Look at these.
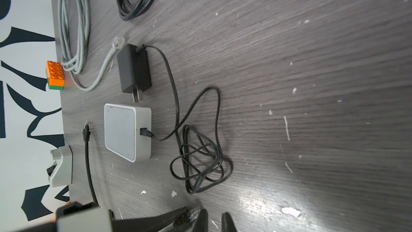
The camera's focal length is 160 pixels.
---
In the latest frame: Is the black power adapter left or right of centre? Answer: left
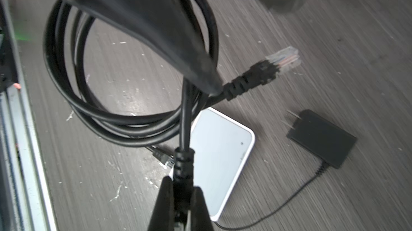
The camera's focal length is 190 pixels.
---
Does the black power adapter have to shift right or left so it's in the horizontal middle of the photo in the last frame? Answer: left
